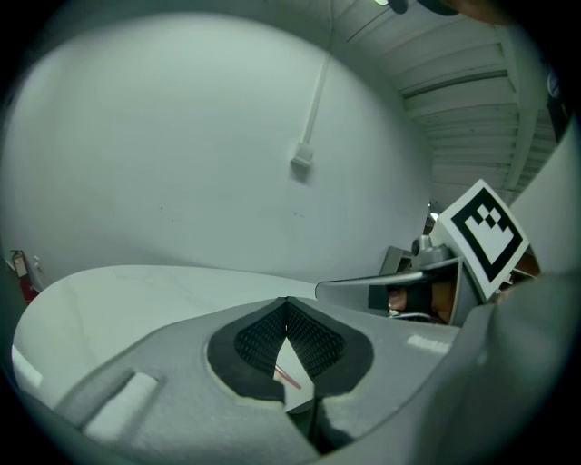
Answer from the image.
<question>Estimate the camera's range to pixel (392, 315). [cm]</question>
<answer>7.8 cm.</answer>
<question>Estimate the camera's range to pixel (235, 263). [cm]</question>
<answer>60.4 cm.</answer>
<question>Estimate the camera's range to pixel (289, 166). [cm]</question>
<answer>60.1 cm.</answer>
